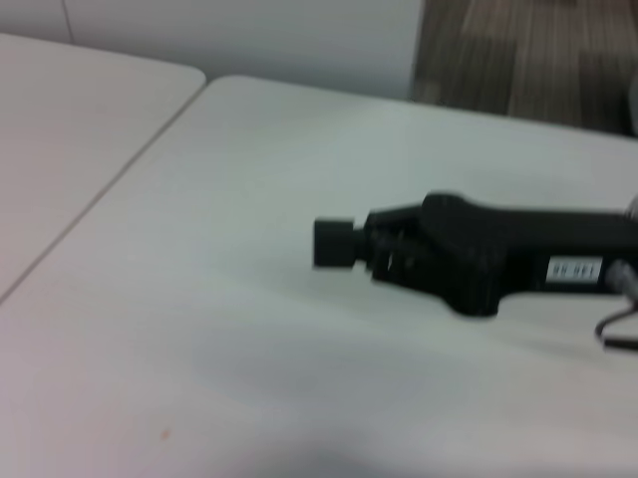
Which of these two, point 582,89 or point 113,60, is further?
point 582,89

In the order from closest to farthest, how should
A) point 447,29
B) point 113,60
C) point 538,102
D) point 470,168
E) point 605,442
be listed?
1. point 605,442
2. point 470,168
3. point 113,60
4. point 538,102
5. point 447,29

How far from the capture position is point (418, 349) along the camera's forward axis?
1.226 ft

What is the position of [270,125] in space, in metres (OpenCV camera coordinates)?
(-0.039, -0.108, 0.562)

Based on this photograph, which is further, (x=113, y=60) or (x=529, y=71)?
(x=529, y=71)

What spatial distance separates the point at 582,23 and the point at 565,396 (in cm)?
232.5

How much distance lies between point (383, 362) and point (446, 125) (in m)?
0.28

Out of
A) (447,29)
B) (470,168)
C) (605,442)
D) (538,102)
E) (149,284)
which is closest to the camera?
(605,442)

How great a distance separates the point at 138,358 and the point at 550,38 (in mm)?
2225

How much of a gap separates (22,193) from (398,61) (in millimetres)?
358

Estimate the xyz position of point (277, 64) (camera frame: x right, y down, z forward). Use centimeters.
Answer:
(-3.6, -18.6, 63.6)

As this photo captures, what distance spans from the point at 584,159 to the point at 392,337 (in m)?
0.27

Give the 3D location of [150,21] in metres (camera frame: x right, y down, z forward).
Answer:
(-0.173, -0.235, 0.652)

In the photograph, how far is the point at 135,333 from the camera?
382mm

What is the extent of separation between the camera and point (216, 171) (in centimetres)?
50.8

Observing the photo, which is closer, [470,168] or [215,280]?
[215,280]

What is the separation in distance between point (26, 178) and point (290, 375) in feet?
0.96

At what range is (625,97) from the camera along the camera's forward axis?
1898 mm

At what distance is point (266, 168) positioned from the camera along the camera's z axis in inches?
20.18

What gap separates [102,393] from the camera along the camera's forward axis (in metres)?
0.35

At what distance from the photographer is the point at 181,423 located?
33.6cm

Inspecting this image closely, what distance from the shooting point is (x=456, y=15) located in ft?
7.76

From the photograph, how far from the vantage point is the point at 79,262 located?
16.85 inches
